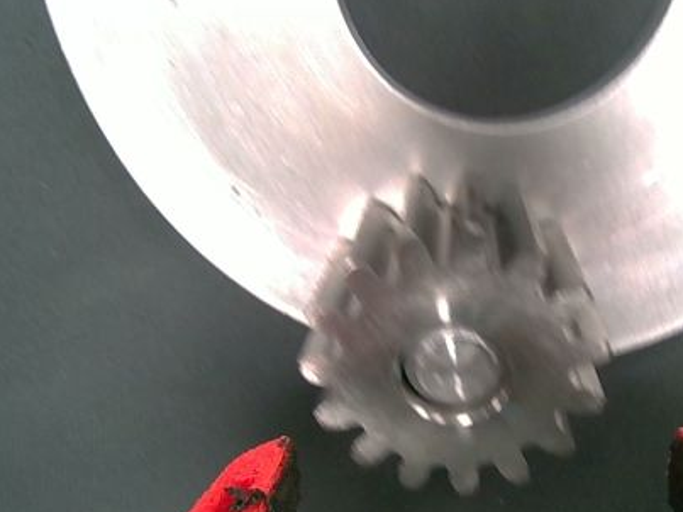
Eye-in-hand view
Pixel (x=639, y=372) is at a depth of 4.9 in.
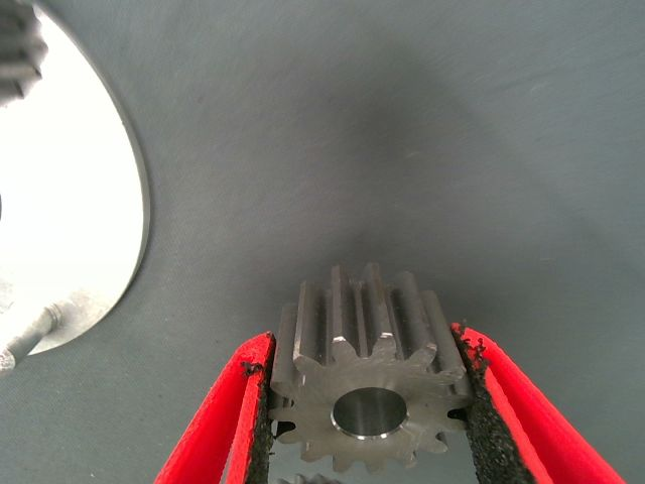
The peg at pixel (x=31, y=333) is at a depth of 5.2 in.
